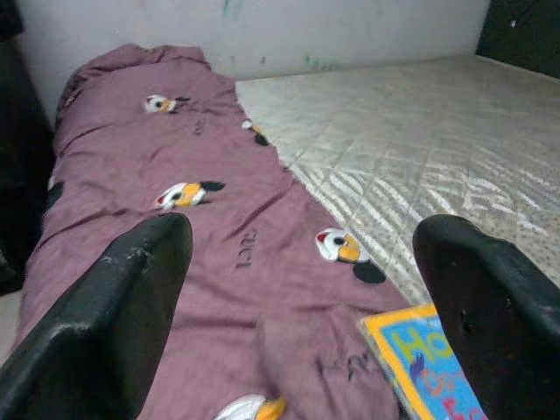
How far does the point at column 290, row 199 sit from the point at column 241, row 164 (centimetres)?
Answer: about 16.6 cm
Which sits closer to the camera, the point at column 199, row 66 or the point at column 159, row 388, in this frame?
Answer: the point at column 159, row 388
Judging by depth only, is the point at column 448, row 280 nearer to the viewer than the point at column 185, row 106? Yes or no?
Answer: yes
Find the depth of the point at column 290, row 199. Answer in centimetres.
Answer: about 64.4 cm
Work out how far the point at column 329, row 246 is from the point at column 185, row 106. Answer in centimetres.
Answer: about 65.0 cm
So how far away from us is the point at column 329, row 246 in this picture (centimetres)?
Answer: about 55.8 cm
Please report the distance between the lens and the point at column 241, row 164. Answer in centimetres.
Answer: about 75.2 cm
